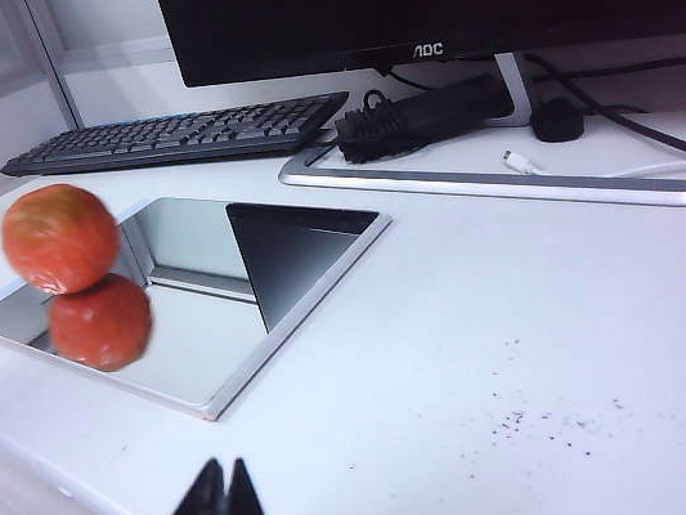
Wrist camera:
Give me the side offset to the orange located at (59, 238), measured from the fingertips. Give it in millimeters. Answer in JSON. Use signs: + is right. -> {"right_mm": -139}
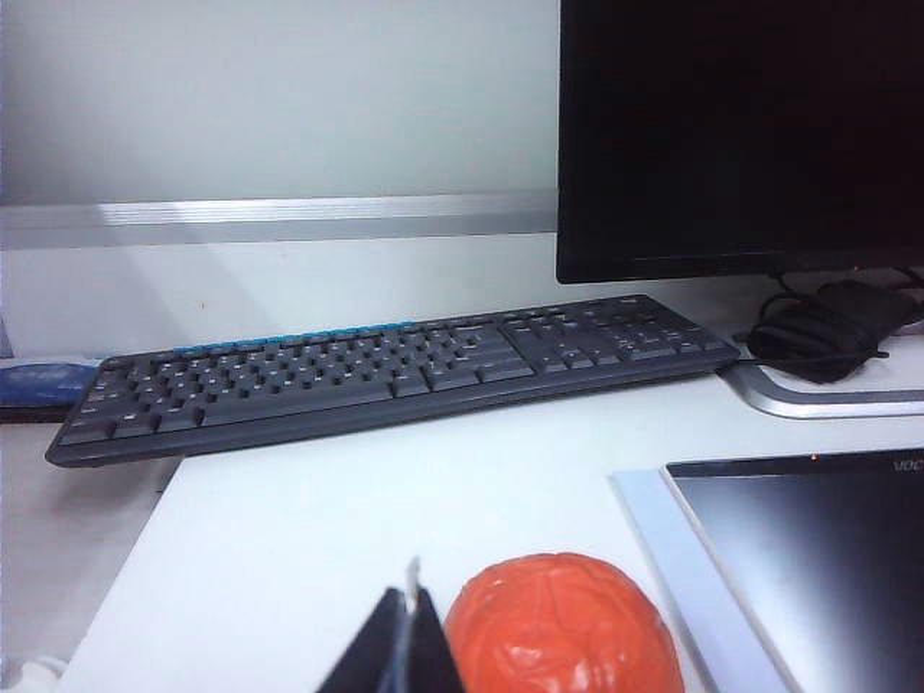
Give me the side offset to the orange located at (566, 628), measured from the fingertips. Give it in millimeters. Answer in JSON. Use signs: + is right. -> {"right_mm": 35}
